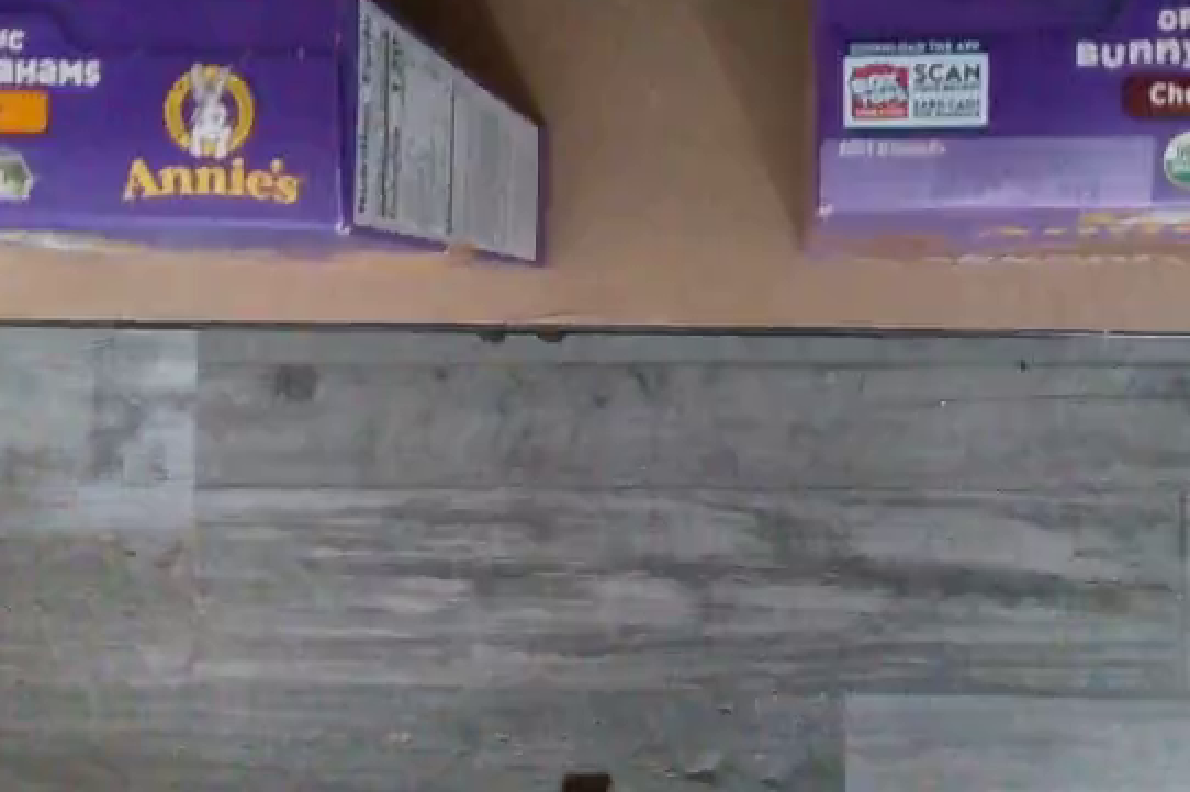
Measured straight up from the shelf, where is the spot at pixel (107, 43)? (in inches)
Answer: Measured up from the shelf, the spot at pixel (107, 43) is at 7.9 inches.
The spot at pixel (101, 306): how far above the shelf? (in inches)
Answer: The spot at pixel (101, 306) is 0.0 inches above the shelf.
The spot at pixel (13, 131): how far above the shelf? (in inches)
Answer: The spot at pixel (13, 131) is 7.9 inches above the shelf.
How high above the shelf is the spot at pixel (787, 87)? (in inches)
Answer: Relative to the shelf, the height of the spot at pixel (787, 87) is 0.0 inches.
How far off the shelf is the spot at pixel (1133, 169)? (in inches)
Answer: The spot at pixel (1133, 169) is 8.0 inches above the shelf.
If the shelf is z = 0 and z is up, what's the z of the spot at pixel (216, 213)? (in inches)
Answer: The spot at pixel (216, 213) is 7.9 inches above the shelf.
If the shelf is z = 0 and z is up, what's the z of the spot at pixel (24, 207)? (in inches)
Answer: Relative to the shelf, the height of the spot at pixel (24, 207) is 7.9 inches.
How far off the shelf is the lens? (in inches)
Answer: The camera is 17.0 inches above the shelf.
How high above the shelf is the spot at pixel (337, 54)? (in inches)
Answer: The spot at pixel (337, 54) is 7.9 inches above the shelf.
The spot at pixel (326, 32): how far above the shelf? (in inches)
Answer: Relative to the shelf, the height of the spot at pixel (326, 32) is 7.9 inches.
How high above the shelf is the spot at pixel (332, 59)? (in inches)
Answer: Measured up from the shelf, the spot at pixel (332, 59) is at 7.9 inches.
